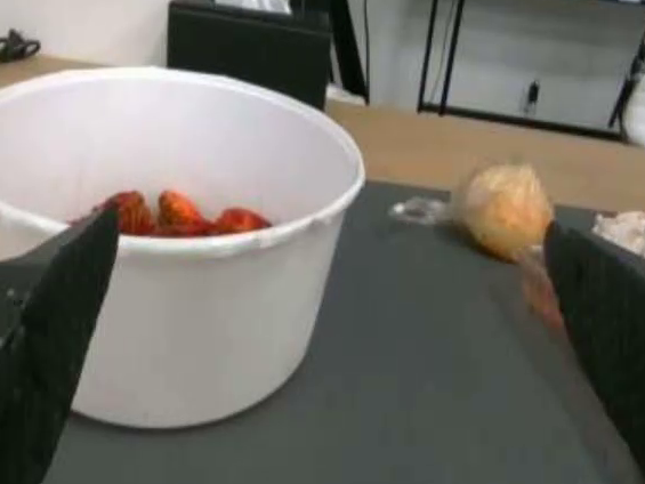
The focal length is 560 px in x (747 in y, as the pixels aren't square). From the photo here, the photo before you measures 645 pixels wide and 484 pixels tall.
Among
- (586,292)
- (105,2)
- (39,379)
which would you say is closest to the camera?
(39,379)

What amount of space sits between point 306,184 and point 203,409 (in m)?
0.15

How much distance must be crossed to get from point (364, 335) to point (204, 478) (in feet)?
0.47

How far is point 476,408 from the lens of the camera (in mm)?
332

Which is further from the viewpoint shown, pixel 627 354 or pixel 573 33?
pixel 573 33

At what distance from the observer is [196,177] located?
421 mm

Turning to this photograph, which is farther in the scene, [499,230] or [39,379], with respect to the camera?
[499,230]

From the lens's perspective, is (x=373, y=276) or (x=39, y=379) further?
(x=373, y=276)

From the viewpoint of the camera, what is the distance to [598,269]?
0.11 metres

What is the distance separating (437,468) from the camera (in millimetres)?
291

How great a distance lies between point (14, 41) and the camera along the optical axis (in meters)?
0.72

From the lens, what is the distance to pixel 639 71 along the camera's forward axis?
7.794 ft

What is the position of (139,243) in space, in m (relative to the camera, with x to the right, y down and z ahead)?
(-0.074, 0.000, 0.219)

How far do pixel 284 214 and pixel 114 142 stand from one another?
13.3cm

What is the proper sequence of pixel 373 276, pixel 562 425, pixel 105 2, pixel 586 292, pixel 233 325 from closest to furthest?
pixel 586 292 < pixel 233 325 < pixel 562 425 < pixel 373 276 < pixel 105 2

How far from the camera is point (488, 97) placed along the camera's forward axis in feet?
10.46

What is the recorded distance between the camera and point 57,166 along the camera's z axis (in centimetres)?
36.9

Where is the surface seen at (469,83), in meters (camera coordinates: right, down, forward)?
(0.815, -0.666, 3.148)

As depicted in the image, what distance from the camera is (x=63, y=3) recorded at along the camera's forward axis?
75.5 centimetres

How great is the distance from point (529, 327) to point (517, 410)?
87 millimetres

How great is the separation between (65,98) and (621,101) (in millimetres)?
2586

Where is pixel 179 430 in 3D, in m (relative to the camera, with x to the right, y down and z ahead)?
(-0.074, 0.072, 0.280)

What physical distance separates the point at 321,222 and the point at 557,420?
177mm
